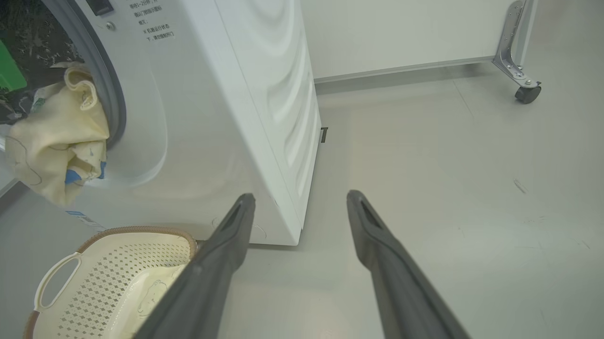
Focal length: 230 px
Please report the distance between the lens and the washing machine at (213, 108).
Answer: Estimated at 247 mm.
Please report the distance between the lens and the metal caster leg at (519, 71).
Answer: Estimated at 671 mm.
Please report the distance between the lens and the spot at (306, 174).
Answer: Estimated at 544 mm.
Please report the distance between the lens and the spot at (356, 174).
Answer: Estimated at 608 mm.
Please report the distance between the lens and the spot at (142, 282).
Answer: Estimated at 497 mm.
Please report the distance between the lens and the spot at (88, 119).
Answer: Estimated at 309 mm.
